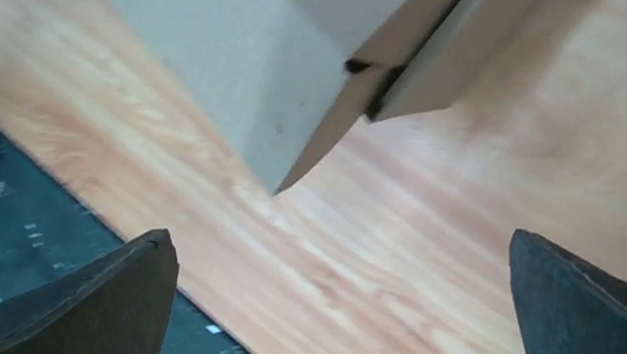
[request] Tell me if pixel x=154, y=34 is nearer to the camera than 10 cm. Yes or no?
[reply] no
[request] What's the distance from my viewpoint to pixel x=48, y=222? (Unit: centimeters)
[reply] Pixel x=48, y=222 sits about 37.8 cm away.
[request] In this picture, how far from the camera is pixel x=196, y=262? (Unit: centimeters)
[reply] Pixel x=196, y=262 sits about 31.0 cm away.
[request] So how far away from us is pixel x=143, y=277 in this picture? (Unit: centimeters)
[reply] Somewhere near 12.7 cm.
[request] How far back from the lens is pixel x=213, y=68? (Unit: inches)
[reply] Depth: 6.7 in.
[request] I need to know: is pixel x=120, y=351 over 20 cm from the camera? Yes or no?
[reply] no
